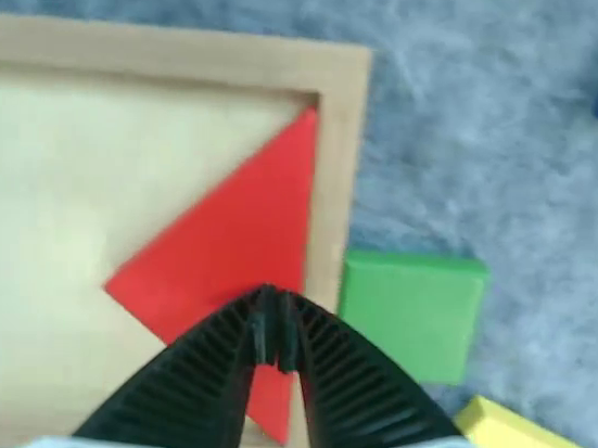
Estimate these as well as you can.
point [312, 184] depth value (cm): 11.0
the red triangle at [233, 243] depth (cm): 11.5
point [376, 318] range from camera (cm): 12.2
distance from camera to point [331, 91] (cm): 10.2
